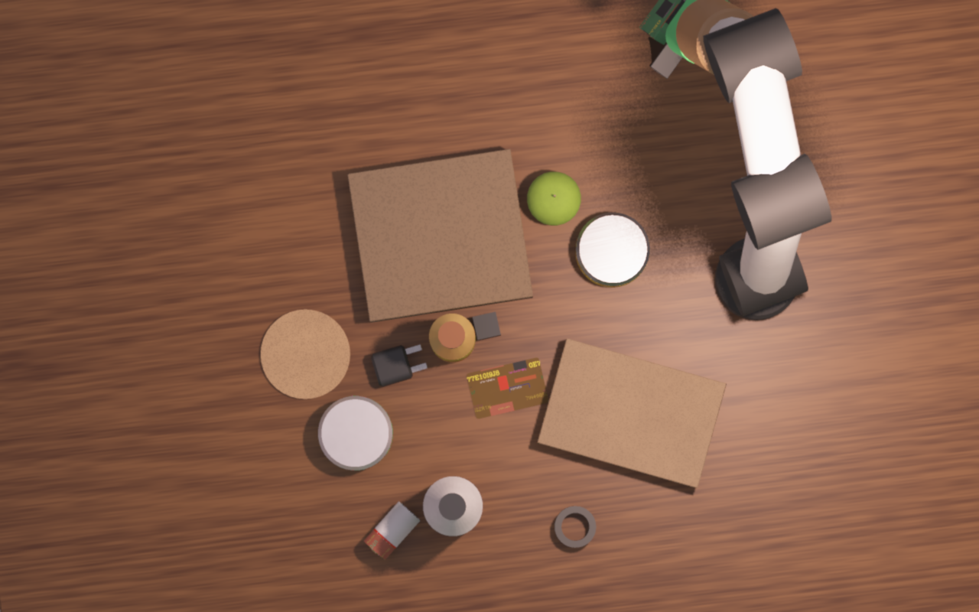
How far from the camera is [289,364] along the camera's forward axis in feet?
12.047

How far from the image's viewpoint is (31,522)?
366.6 cm

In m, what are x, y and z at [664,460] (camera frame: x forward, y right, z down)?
(3.637, 0.200, 0.177)

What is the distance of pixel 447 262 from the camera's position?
143.60 inches

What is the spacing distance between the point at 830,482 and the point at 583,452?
289 mm

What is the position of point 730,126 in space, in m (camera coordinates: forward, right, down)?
(3.691, 0.280, -0.208)

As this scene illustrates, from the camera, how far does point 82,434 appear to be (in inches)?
144.55

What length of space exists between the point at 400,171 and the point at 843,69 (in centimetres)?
52.8

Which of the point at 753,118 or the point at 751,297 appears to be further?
the point at 751,297

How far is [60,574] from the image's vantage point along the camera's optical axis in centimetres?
366.3

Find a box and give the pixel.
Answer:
(440, 236)

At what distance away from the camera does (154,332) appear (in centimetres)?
367.8

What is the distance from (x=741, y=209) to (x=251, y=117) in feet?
2.460

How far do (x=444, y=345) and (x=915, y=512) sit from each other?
23.26 inches

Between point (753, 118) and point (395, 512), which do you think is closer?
point (753, 118)

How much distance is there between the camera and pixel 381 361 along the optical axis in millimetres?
3653

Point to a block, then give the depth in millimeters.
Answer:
[486, 326], 3651 millimeters

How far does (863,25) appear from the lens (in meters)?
3.697
